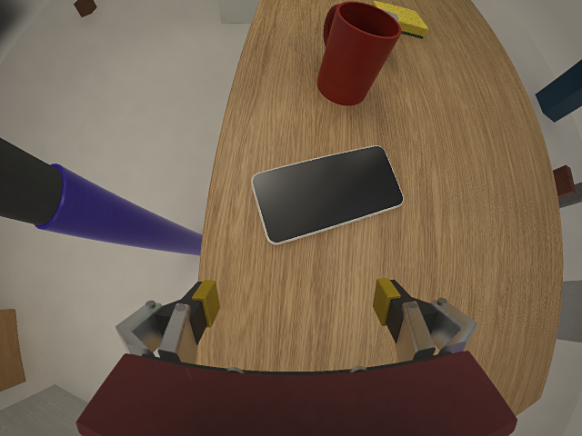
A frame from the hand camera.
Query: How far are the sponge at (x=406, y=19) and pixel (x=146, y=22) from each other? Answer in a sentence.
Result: The estimated distance from pixel (x=146, y=22) to the sponge at (x=406, y=19) is 202 centimeters.
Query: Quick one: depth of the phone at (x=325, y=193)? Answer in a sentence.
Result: Seen from the camera, the phone at (x=325, y=193) lies at a depth of 24 centimeters.
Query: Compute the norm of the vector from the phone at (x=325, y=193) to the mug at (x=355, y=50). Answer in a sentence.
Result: The distance from the phone at (x=325, y=193) to the mug at (x=355, y=50) is 15 centimeters.
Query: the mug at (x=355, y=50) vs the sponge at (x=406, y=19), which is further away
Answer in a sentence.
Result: In this photo, of the mug at (x=355, y=50) and the sponge at (x=406, y=19), the more distant one is the sponge.
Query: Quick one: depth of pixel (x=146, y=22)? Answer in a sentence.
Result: The camera is separated from pixel (x=146, y=22) by 124 centimeters.
